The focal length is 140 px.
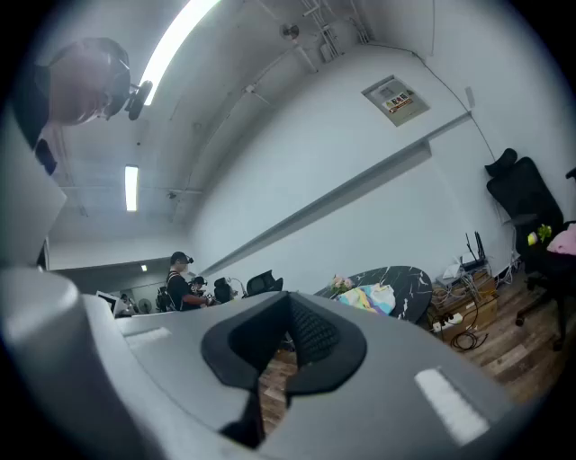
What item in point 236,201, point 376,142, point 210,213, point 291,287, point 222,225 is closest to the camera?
point 376,142

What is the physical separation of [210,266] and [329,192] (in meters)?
2.868

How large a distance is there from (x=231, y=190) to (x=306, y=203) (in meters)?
1.371

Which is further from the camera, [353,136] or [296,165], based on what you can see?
[296,165]

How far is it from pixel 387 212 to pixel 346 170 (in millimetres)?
543

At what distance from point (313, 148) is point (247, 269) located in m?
1.991

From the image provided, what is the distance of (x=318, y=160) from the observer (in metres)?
1.268

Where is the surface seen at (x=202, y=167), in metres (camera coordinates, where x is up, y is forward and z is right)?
(1.115, 2.188, -1.681)

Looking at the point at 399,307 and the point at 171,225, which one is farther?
the point at 171,225

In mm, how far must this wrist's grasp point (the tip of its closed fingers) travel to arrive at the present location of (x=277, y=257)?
1729

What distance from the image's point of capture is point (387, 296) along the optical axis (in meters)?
0.476

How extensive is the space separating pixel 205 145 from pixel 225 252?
5.921ft

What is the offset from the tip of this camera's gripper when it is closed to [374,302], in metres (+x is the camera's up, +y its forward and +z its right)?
(-0.284, 0.392, 0.374)

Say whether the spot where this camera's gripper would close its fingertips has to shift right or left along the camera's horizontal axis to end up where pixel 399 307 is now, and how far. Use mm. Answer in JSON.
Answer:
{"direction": "right", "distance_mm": 418}

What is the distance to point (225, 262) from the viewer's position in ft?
8.345

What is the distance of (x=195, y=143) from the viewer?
1810 millimetres

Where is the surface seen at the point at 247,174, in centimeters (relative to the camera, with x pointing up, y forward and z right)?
(74.5, 183.8, -63.1)

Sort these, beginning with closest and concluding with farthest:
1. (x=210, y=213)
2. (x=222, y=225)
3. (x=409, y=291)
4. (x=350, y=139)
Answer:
1. (x=409, y=291)
2. (x=350, y=139)
3. (x=222, y=225)
4. (x=210, y=213)

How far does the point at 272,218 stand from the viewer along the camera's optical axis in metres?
1.627

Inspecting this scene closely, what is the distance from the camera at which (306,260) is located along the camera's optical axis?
1551 millimetres

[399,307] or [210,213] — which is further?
[210,213]

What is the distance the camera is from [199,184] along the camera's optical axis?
8.287ft

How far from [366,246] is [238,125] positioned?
241.2 cm

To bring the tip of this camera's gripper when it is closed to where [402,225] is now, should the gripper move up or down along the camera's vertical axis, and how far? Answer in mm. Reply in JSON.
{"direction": "up", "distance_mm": 56}

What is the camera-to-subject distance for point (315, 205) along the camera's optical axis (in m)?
1.466

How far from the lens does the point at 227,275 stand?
8.322ft

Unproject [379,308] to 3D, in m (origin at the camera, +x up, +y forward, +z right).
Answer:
(-0.328, 0.436, 0.348)
